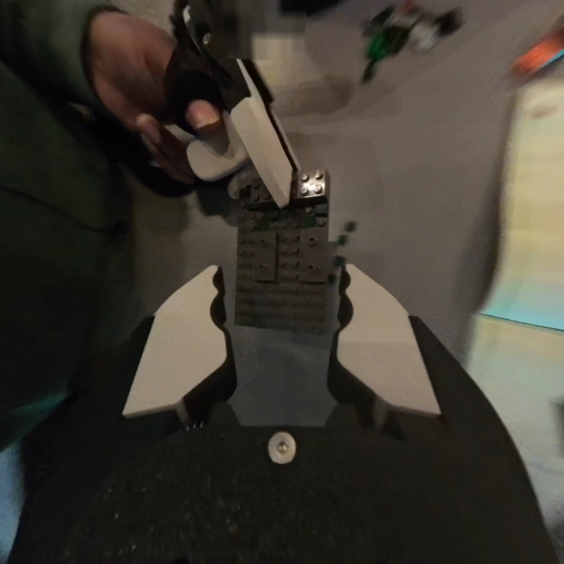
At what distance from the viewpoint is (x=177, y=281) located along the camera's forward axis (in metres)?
0.251

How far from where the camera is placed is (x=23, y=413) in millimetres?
215

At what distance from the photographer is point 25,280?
7.24 inches

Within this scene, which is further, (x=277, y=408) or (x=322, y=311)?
(x=277, y=408)

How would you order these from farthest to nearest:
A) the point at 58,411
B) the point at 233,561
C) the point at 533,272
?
1. the point at 58,411
2. the point at 533,272
3. the point at 233,561

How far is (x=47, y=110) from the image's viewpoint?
20.8cm

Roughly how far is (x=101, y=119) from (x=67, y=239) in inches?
6.07

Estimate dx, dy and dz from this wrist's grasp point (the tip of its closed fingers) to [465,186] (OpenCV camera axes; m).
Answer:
(0.152, -0.071, 0.052)

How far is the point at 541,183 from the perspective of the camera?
0.180 metres

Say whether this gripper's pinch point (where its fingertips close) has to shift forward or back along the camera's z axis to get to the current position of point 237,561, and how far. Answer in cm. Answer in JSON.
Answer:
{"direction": "back", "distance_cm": 10.8}

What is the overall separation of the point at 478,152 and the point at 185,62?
8.86 inches

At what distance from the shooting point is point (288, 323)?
147 mm

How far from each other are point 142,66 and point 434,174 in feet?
0.746

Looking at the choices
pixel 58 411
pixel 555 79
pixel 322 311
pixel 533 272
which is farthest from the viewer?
pixel 58 411

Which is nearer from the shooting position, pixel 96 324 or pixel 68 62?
pixel 68 62

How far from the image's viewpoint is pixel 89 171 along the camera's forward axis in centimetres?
22.9

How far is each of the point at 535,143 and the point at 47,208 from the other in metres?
0.395

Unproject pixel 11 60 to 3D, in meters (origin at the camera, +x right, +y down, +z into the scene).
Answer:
(-0.224, -0.183, 0.196)

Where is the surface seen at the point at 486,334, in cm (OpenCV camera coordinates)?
(15.6, 4.0, 18.1)

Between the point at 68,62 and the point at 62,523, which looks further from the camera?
the point at 68,62

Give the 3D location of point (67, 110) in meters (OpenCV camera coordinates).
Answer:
(-0.210, -0.168, 0.232)

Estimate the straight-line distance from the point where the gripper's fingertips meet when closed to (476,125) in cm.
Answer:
21.0

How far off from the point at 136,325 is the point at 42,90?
0.230m

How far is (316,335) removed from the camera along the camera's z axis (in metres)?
0.216

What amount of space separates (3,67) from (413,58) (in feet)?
1.112

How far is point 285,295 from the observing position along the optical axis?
5.81 inches

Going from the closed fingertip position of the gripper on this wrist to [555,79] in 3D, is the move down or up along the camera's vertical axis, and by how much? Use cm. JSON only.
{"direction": "up", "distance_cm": 15.2}
